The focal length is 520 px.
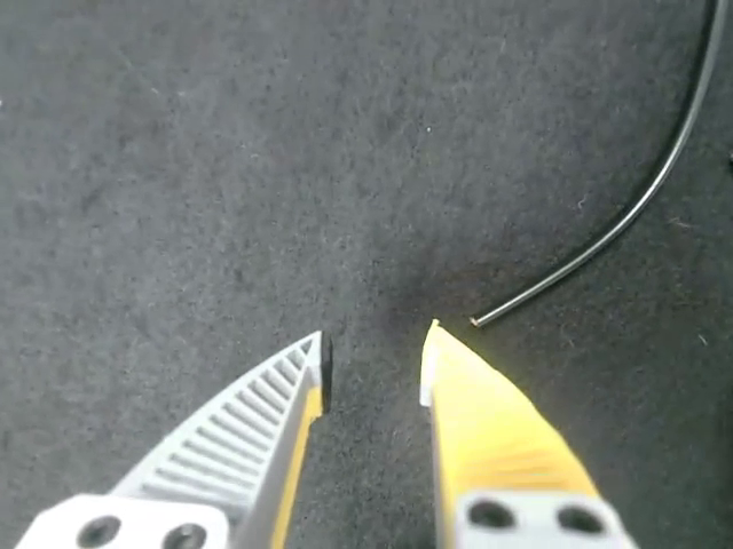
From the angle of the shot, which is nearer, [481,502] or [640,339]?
[481,502]

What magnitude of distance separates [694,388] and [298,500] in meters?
0.12

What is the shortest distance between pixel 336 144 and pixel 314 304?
4.4 cm

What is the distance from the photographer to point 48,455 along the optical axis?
155mm

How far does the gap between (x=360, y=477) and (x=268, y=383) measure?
0.06m

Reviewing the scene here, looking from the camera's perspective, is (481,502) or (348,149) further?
(348,149)

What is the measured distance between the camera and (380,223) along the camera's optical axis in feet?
0.46

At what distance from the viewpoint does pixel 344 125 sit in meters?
0.14

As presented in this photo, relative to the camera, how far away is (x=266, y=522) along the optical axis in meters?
0.08

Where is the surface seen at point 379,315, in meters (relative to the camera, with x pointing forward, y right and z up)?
(0.146, 0.007, -0.013)

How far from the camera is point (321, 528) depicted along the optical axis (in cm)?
15.8

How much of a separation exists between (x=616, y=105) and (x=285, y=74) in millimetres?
85

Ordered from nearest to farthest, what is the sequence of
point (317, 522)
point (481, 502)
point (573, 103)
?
point (481, 502) → point (573, 103) → point (317, 522)

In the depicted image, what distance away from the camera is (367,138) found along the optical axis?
0.14m

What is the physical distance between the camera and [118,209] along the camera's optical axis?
14.2 cm

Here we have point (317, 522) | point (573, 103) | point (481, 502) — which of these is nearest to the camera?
point (481, 502)

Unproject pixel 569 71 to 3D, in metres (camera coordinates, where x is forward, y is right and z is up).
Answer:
(0.133, 0.055, 0.050)

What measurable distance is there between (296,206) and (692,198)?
10.6 cm

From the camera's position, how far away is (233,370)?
0.490 feet

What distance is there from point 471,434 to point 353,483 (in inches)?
2.94

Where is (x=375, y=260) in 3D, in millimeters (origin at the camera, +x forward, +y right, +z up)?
(143, 6, 3)

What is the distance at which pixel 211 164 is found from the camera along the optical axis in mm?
139
